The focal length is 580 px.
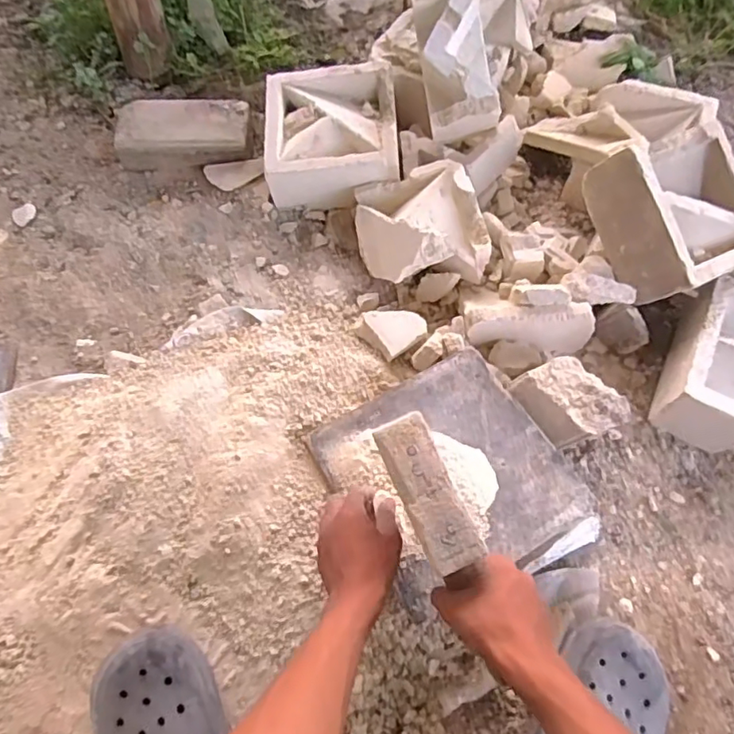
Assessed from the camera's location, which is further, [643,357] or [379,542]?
[643,357]

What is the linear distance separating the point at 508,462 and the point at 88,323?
23.91 inches

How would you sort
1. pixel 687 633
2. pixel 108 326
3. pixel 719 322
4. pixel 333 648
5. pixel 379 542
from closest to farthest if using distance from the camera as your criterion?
pixel 333 648 → pixel 379 542 → pixel 687 633 → pixel 719 322 → pixel 108 326

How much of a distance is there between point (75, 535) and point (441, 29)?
31.42 inches

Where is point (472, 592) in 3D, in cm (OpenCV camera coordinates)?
(9.3, 19.9, 51.4)

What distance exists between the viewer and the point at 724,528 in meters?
0.725

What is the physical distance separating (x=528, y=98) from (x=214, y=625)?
36.60 inches

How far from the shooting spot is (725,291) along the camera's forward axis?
767mm

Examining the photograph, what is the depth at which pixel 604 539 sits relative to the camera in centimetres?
71.1

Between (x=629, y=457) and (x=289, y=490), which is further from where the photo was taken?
(x=629, y=457)

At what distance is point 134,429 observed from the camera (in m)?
0.672

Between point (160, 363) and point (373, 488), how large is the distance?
33.2cm

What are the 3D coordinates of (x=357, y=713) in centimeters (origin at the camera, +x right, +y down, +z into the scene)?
(-0.9, 36.0, 60.5)

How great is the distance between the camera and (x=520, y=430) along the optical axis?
697mm

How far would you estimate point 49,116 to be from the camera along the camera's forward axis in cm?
100.8

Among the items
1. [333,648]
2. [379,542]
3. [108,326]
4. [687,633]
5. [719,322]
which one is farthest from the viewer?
[108,326]

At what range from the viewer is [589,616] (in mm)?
664

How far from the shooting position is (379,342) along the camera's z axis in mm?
778

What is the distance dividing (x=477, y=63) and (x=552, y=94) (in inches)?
8.00

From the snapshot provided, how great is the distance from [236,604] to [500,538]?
0.293 m

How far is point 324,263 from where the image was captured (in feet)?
2.848

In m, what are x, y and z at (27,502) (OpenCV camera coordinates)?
(-0.390, 0.156, 0.668)

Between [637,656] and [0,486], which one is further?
[0,486]
